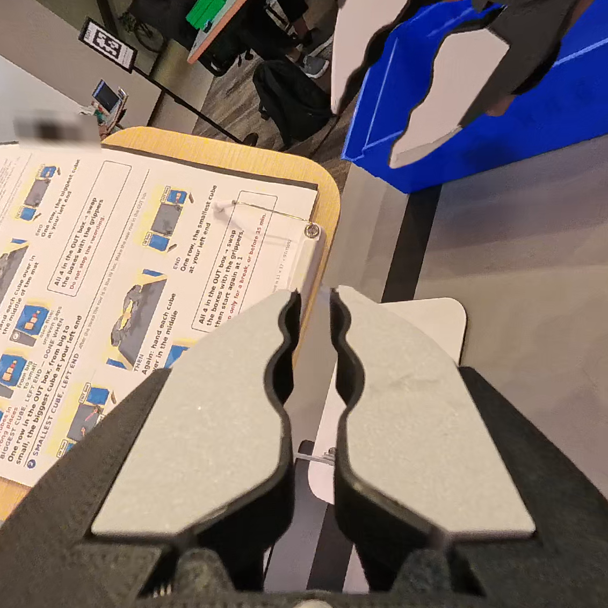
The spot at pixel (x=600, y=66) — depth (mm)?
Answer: ~309 mm
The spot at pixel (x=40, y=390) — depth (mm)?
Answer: ~339 mm
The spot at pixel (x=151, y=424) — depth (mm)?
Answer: ~79 mm
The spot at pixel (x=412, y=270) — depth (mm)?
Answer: ~489 mm
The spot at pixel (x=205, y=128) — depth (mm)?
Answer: ~4630 mm
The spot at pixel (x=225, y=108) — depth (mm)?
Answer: ~4303 mm
